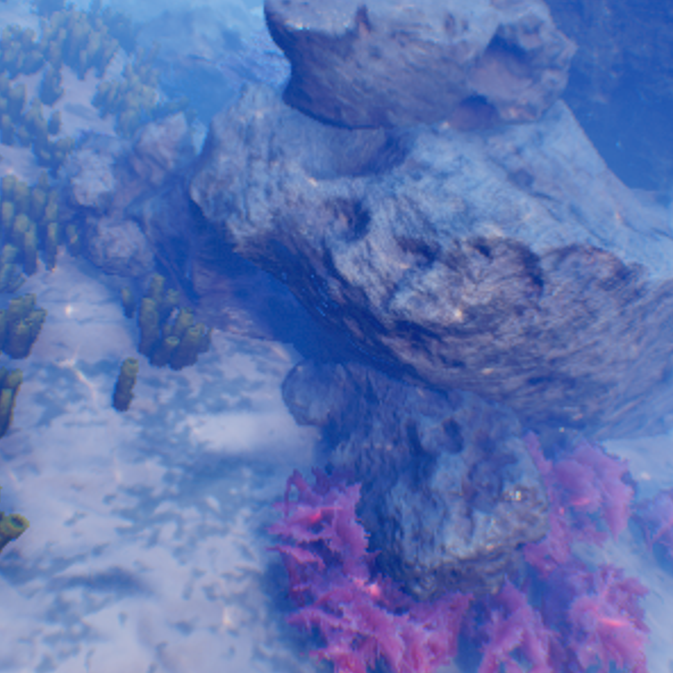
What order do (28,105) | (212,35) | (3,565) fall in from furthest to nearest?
1. (212,35)
2. (28,105)
3. (3,565)

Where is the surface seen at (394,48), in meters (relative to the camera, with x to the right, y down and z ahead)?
(0.60, -2.97, 7.22)

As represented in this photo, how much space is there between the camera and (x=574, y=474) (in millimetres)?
8901

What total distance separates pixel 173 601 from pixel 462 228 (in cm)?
390

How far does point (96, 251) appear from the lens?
8.71m

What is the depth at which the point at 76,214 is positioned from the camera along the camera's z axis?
8765 millimetres

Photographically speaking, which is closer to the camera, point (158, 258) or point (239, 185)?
point (239, 185)

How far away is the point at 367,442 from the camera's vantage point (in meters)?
7.52

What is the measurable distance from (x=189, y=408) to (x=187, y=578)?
208cm

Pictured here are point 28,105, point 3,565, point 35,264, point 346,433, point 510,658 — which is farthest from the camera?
point 28,105

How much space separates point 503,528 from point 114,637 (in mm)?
3289

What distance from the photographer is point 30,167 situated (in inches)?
380

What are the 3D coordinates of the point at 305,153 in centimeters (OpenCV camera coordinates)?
(-30, -187, 725)

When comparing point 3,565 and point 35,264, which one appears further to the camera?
point 35,264

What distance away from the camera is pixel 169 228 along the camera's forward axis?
864cm

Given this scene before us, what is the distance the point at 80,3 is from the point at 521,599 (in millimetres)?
19588

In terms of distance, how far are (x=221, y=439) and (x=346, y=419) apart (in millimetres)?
1336

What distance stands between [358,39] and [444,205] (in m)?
1.93

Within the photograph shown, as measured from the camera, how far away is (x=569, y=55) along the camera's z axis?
9.33 meters

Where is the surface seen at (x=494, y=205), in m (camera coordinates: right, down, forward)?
(1.49, -1.24, 6.68)

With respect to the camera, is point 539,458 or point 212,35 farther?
point 212,35

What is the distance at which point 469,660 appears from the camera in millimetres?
6800

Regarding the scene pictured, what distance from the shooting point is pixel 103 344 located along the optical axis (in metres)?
8.11
